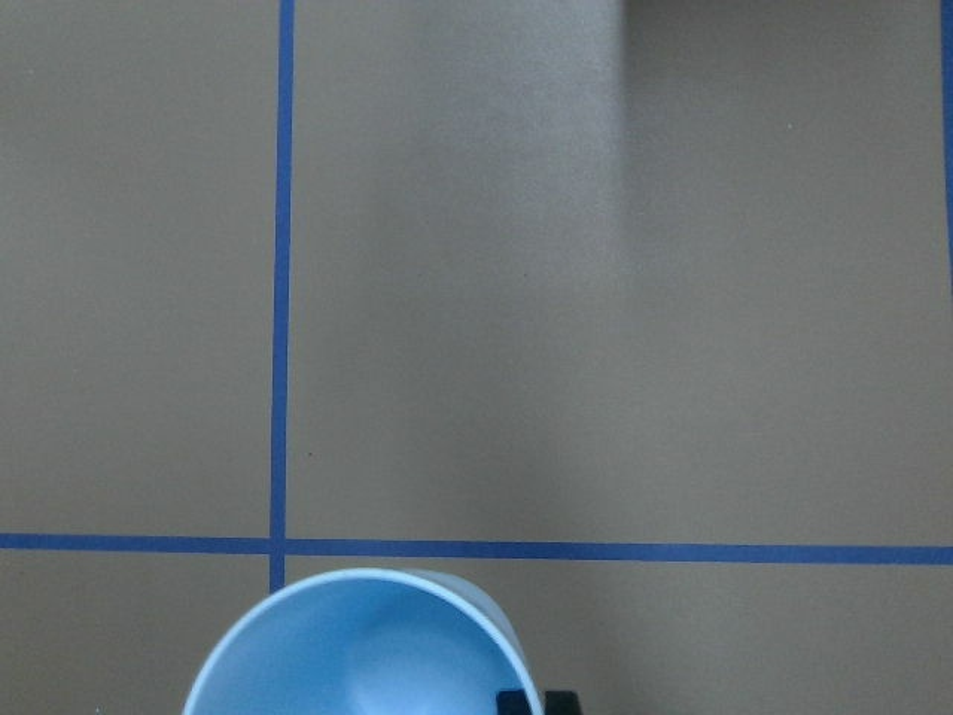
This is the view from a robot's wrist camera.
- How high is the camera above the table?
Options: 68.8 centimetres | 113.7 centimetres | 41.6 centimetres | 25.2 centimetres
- 41.6 centimetres
